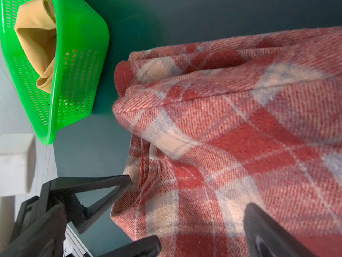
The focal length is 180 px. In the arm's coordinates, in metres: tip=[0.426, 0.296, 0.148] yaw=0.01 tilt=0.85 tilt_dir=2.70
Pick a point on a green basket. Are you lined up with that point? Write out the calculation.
Green basket: pixel (81, 47)
Where the gripper would land if lowered vertically: (216, 168)
Error right in the image ≈ -0.206 m
Error up in the image ≈ 0.114 m
Image right, in the arm's axes = (cos(yaw), sin(yaw)) = (cos(0.01), sin(0.01)) = (1.000, 0.010)
Image up, in the arm's axes = (-sin(yaw), cos(yaw)) = (-0.010, 1.000)
Move = error right × image right + error up × image up = -0.206 × (1.000, 0.010) + 0.114 × (-0.010, 1.000) = (-0.207, 0.112) m
Target = tip + move = (0.426, 0.296) + (-0.207, 0.112) = (0.219, 0.408) m
Distance to move = √((-0.207)² + 0.112²) = 0.235 m
Lined up (within 0.02 m)? 0.235 ≥ 0.02, so no
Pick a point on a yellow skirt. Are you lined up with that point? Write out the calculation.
Yellow skirt: pixel (34, 39)
Where the gripper would land if lowered vertically: (216, 168)
Error right in the image ≈ -0.244 m
Error up in the image ≈ 0.124 m
Image right, in the arm's axes = (cos(yaw), sin(yaw)) = (cos(0.01), sin(0.01)) = (1.000, 0.010)
Image up, in the arm's axes = (-sin(yaw), cos(yaw)) = (-0.010, 1.000)
Move = error right × image right + error up × image up = -0.244 × (1.000, 0.010) + 0.124 × (-0.010, 1.000) = (-0.245, 0.122) m
Target = tip + move = (0.426, 0.296) + (-0.245, 0.122) = (0.181, 0.418) m
Distance to move = √((-0.245)² + 0.122²) = 0.274 m
Lined up (within 0.02 m)? 0.274 ≥ 0.02, so no
